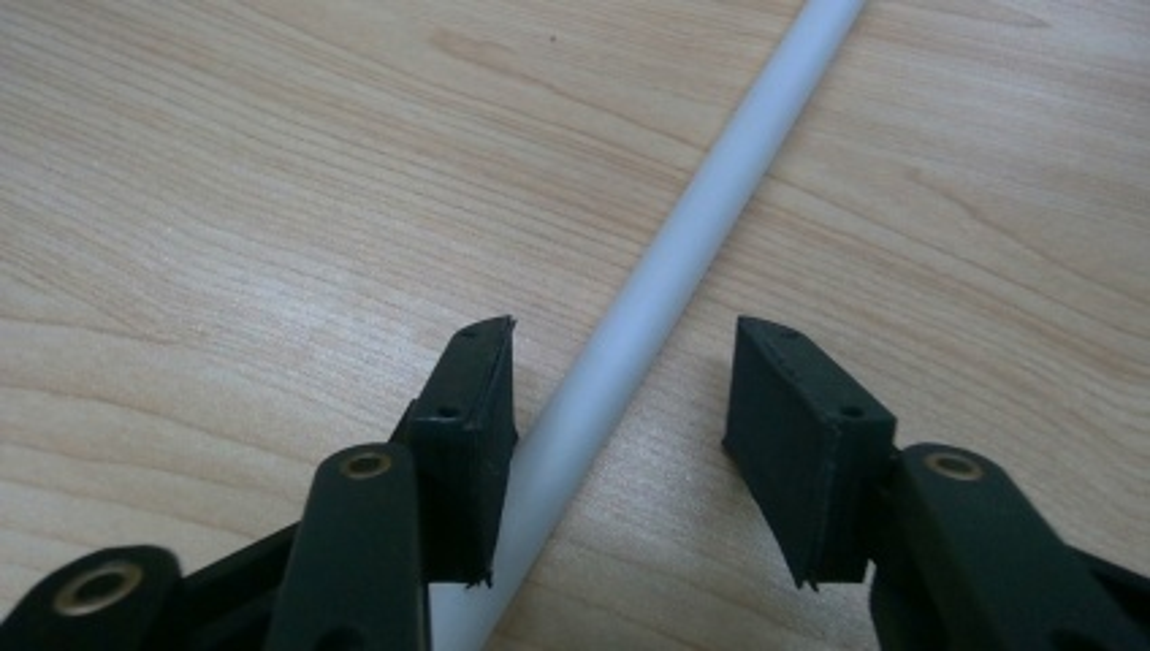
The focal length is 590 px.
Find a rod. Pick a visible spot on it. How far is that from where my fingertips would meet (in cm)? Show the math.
Where the fingertips would meet: at (620, 359), depth: about 11.2 cm
Rod: at (679, 256), depth: about 11.5 cm
Ahead = object depth - fingertip depth = 11.5 - 11.2 = 0.3 cm
Right of the fingertips: about 1.2 cm
Down from the fingertips: about -2.0 cm
Total distance = sqrt(ahead^2 + right^2 + down^2) = sqrt(0.3^2 + 1.2^2 + (-2.0)^2) = 2.4 cm
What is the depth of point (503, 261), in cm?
12.2
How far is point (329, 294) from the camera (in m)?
0.120
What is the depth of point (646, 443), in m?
0.109
